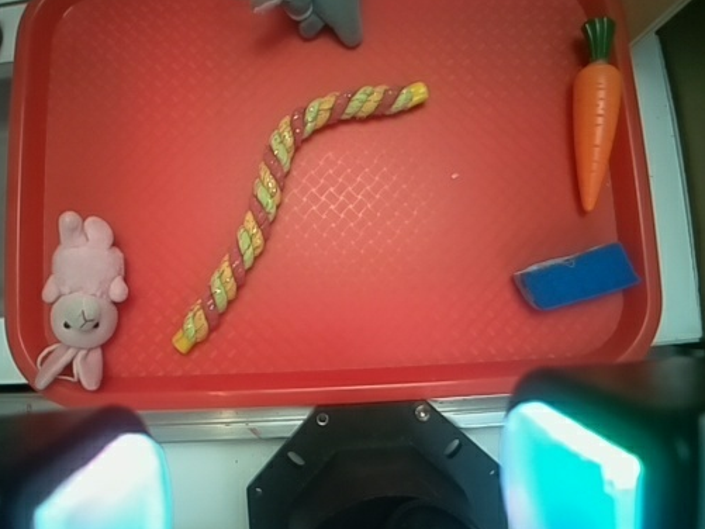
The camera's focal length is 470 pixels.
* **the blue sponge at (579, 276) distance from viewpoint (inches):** 11.0
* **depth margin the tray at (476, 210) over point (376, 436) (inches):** 1.7
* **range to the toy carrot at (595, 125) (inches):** 11.3
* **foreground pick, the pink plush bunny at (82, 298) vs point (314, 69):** pink plush bunny at (82, 298)
